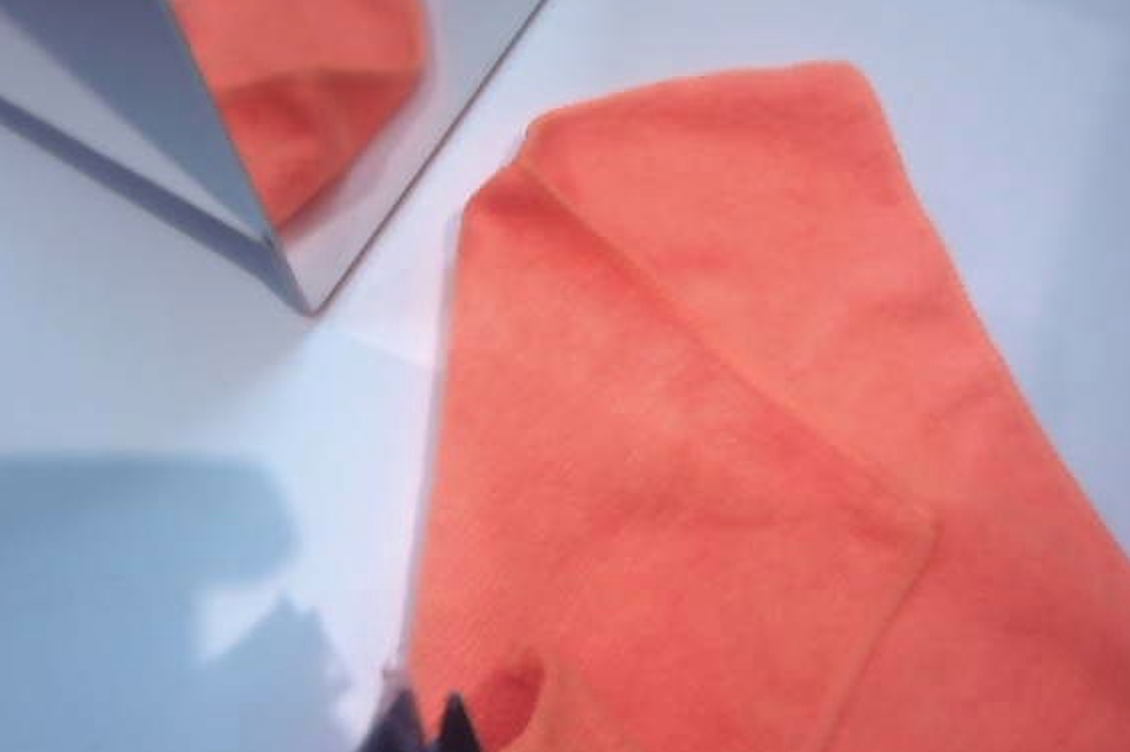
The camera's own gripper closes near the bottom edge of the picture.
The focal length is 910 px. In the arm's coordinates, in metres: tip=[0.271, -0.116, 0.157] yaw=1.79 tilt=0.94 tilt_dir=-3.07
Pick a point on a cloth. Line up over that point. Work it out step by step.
Cloth: pixel (773, 580)
Where the gripper would land: (359, 750)
Offset right in the picture ~ 0.100 m
Offset up in the picture ~ 0.042 m
Picture right, in the arm's axes = (cos(yaw), sin(yaw)) = (cos(1.79), sin(1.79)) = (-0.217, 0.976)
Picture up, in the arm's axes = (-sin(yaw), cos(yaw)) = (-0.976, -0.217)
Move = offset right * picture right + offset up * picture up = 0.100 * (-0.217, 0.976) + 0.042 * (-0.976, -0.217) = (-0.063, 0.088) m
New position = tip + move = (0.271, -0.116) + (-0.063, 0.088) = (0.208, -0.028) m
Distance to move = sqrt((-0.063)**2 + 0.088**2) = 0.108 m
Lined up before moving (within 0.02 m)? 0.108 >= 0.02, so no
